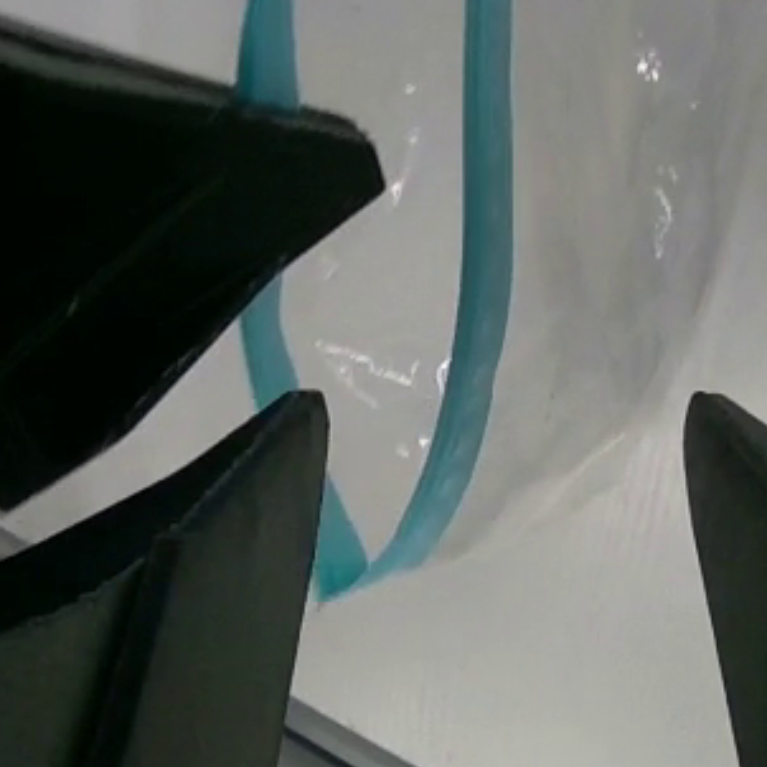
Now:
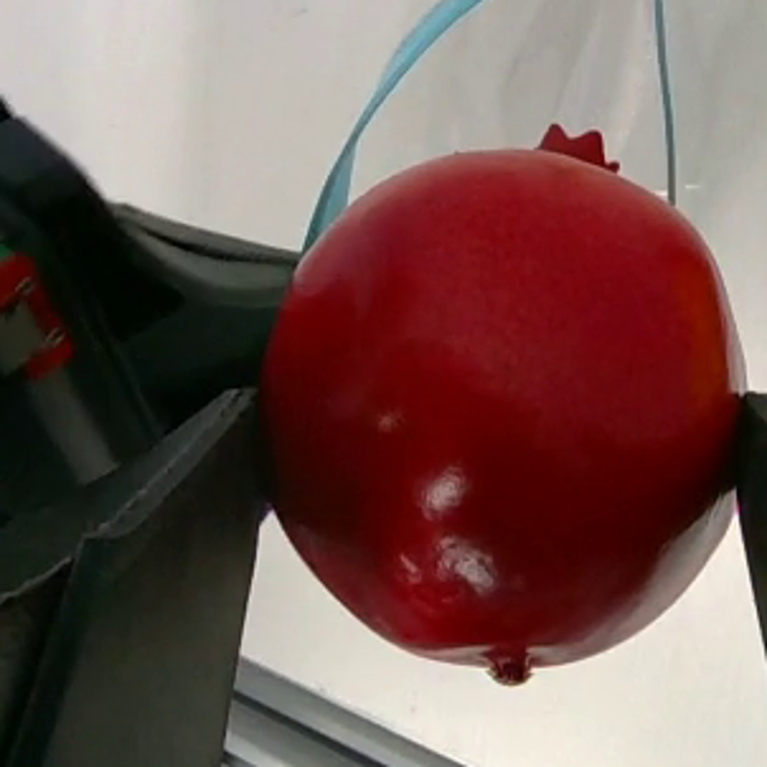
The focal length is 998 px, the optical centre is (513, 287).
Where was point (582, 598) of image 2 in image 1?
moved
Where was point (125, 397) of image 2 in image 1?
moved
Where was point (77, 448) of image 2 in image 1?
moved
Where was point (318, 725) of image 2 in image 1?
[348, 757]
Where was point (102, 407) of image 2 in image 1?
moved
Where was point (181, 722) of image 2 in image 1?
on the gripper
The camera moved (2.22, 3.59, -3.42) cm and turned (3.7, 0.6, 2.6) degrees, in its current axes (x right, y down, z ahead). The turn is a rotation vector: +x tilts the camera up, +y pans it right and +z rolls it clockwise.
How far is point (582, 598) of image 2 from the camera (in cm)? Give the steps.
Same point in image 1: it moved, so can't triangulate
Depth by eye: about 12.5 cm
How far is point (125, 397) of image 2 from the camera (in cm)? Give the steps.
Same point in image 1: it moved, so can't triangulate
Depth by eye: about 15.5 cm
